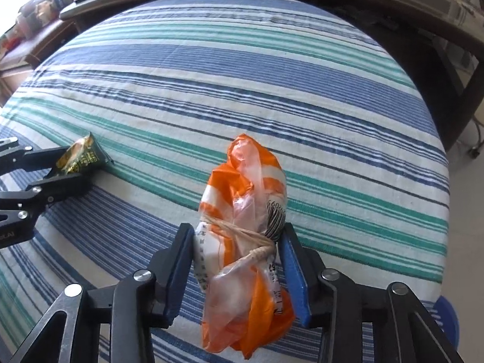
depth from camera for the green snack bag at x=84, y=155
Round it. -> 7 inches
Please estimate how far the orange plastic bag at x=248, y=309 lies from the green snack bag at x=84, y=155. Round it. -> 7 inches
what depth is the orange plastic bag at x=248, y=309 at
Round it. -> 4 inches
